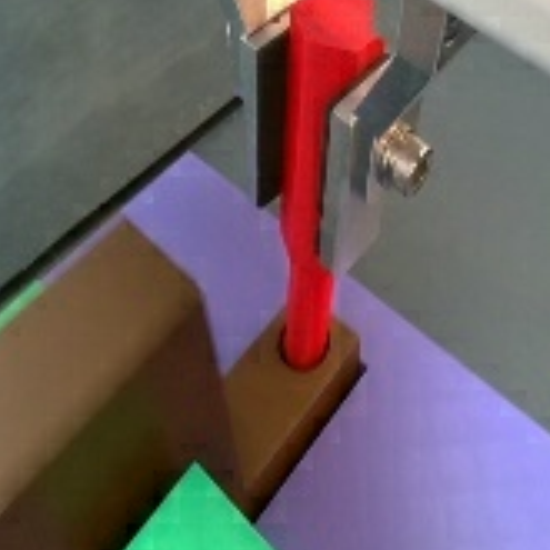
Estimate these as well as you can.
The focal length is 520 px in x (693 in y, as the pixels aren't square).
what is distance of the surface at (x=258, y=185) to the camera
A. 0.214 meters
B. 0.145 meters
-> B.
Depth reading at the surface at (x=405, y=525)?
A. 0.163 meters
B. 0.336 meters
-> A.
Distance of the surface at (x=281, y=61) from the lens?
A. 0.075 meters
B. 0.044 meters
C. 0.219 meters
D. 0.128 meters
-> D.
